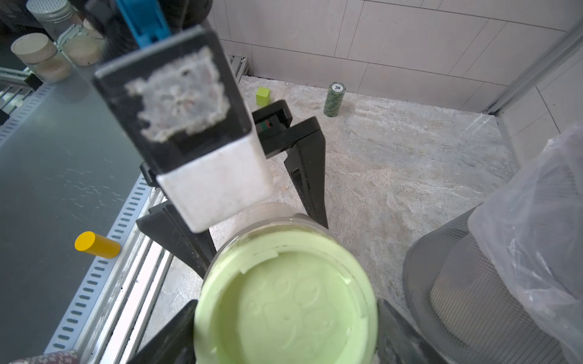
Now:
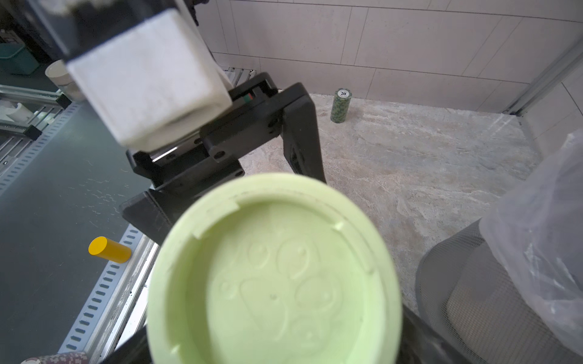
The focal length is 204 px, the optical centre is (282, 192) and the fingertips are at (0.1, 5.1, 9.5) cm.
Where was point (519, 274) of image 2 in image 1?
[503, 266]
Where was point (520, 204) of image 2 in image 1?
[505, 203]
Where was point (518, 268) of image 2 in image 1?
[502, 261]
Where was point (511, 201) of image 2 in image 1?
[497, 200]
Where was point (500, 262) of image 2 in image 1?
[487, 256]
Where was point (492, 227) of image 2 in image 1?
[480, 223]
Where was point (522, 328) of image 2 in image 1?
[501, 311]
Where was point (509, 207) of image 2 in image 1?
[495, 206]
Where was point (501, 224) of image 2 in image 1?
[488, 221]
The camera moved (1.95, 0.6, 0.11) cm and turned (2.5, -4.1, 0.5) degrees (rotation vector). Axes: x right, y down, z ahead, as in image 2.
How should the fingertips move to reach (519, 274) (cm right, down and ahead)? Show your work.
Match in image 1: (503, 266)
Lens distortion: small
Corrected for the turn = (503, 266) rotated by (-2.5, 4.1, -0.5) degrees = (543, 281)
Disparity in x = 543 - 519 = 24 px
Pixels from centre = 543 - 282 = 261 px
Depth = (focal length * move right - pixels from centre * move ahead) / disparity = (204 * 1.95 - 261 * 0.11) / 24 = (397.8 - 28.71) / 24 = 369.09 / 24 = 15.4 cm
Right of the camera ~ 18.0 cm
Down from the camera ~ 5.7 cm
Offset = (right, down, depth) - fingertips = (18.0, 5.7, 15.4) - (0.1, 5.1, 9.5) = (17.9, 0.6, 5.9) cm
Is that point where the fingertips would close? no
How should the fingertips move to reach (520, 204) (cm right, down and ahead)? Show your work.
Match in image 1: (505, 203)
Lens distortion: small
Corrected for the turn = (505, 203) rotated by (-2.5, 4.1, -0.5) degrees = (541, 211)
Disparity in x = 541 - 520 = 21 px
Pixels from centre = 541 - 282 = 259 px
Depth = (focal length * move right - pixels from centre * move ahead) / disparity = (204 * 1.95 - 259 * 0.11) / 21 = (397.8 - 28.49) / 21 = 369.31 / 21 = 17.6 cm
Right of the camera ~ 20.6 cm
Down from the camera ~ 0.9 cm
Offset = (right, down, depth) - fingertips = (20.6, 0.9, 17.6) - (0.1, 5.1, 9.5) = (20.5, -4.2, 8.1) cm
Is that point where the fingertips would close? no
